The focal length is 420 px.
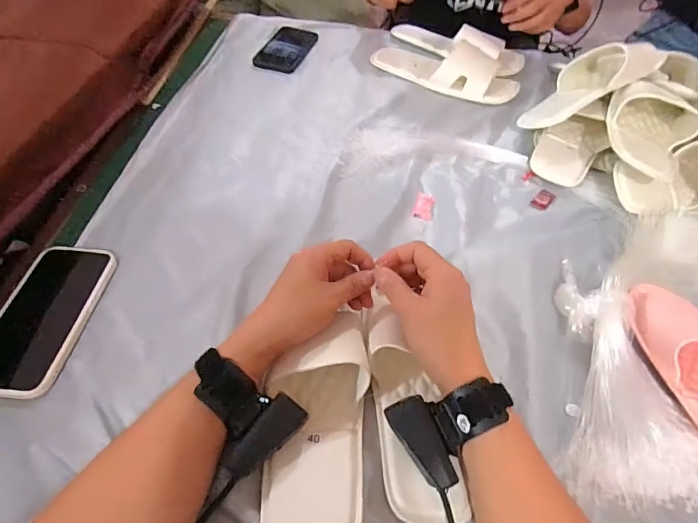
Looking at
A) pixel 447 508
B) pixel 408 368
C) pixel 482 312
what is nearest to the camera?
pixel 447 508

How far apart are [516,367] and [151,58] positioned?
2.163 ft

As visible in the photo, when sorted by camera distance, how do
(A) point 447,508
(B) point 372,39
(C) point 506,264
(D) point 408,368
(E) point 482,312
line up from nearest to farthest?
1. (A) point 447,508
2. (D) point 408,368
3. (E) point 482,312
4. (C) point 506,264
5. (B) point 372,39

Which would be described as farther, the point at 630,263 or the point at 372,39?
the point at 372,39

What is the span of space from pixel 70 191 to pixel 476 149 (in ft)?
1.866

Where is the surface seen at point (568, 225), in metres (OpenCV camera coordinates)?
(0.290, -0.048, 0.559)

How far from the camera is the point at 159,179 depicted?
55.2 cm

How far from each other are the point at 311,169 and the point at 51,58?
34.3cm

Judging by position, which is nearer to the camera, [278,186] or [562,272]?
[562,272]

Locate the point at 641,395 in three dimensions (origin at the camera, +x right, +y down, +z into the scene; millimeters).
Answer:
(262, 120, 379)

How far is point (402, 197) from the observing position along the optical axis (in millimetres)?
569

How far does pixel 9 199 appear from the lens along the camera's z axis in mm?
415

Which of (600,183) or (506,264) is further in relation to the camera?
(600,183)

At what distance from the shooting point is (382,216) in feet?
1.774

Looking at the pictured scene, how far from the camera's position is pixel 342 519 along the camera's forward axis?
0.321 m

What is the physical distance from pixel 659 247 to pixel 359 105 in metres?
0.468

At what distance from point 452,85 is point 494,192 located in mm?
258

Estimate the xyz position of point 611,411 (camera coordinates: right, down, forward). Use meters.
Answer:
(0.230, 0.132, 0.370)

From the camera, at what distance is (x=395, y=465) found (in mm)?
351

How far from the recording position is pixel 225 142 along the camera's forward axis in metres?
0.618

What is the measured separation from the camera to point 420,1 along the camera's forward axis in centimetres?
107.1

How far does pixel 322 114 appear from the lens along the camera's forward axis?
2.210 ft

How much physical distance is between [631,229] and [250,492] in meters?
0.552
